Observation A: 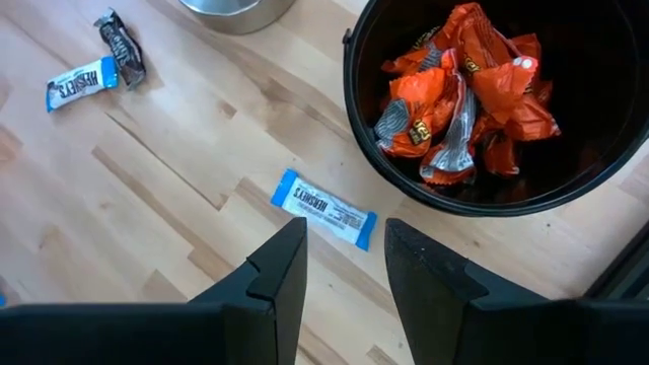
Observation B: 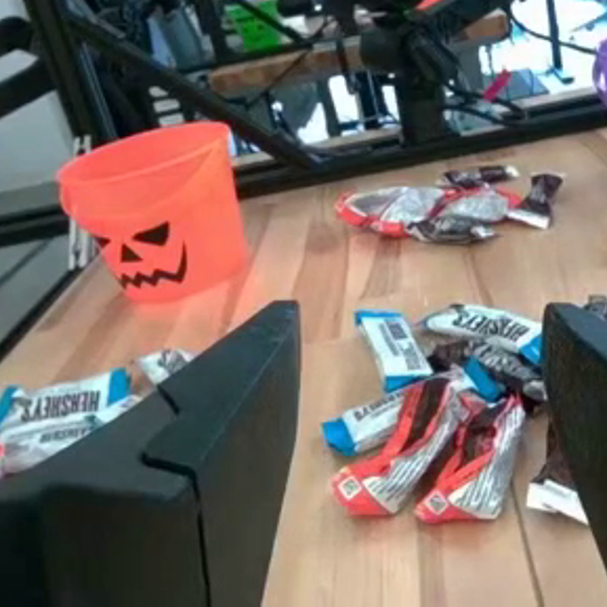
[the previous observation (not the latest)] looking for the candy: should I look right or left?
Left.
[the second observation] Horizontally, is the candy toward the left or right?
Right.
